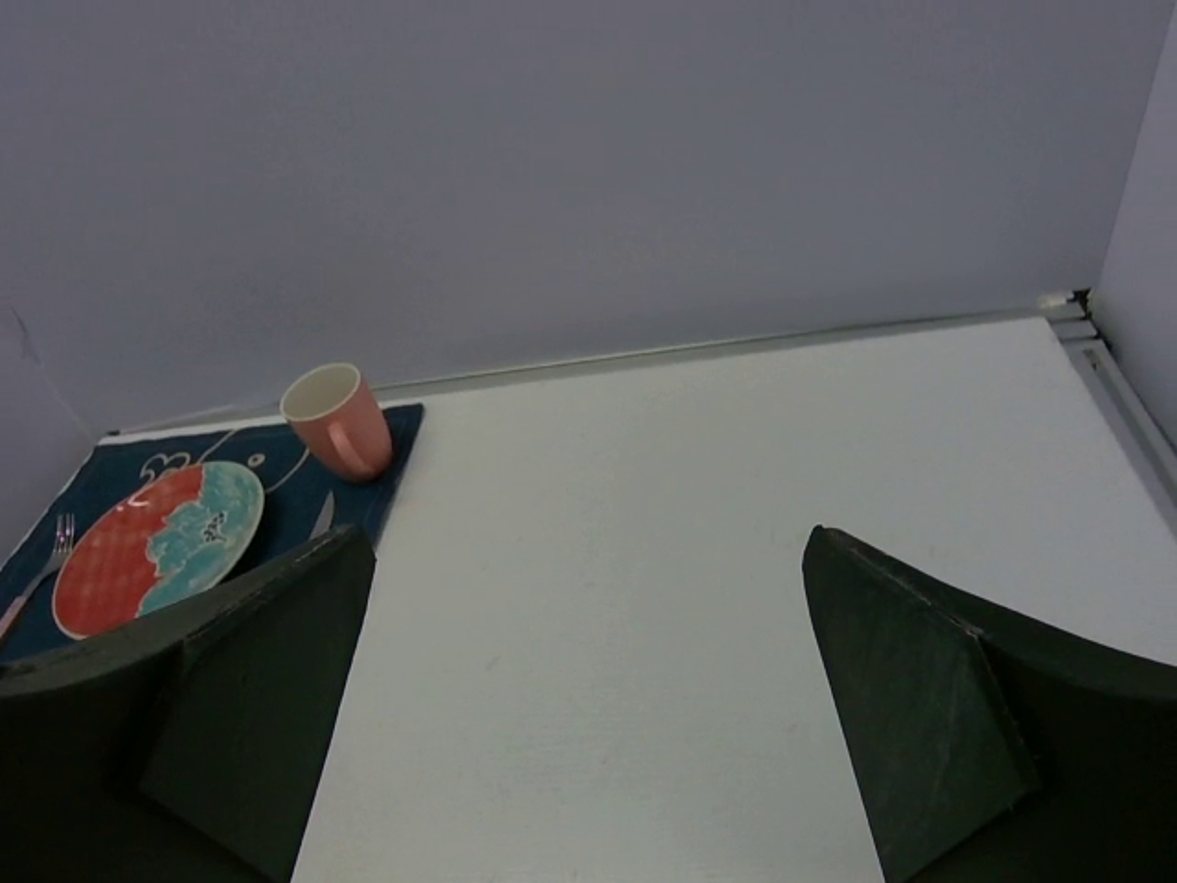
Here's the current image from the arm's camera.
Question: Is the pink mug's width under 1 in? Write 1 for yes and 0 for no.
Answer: 0

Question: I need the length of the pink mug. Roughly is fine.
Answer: 5 in

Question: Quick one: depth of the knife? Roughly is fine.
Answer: 28 in

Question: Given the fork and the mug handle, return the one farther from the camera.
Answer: the fork

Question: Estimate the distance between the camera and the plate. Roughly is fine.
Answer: 29 in

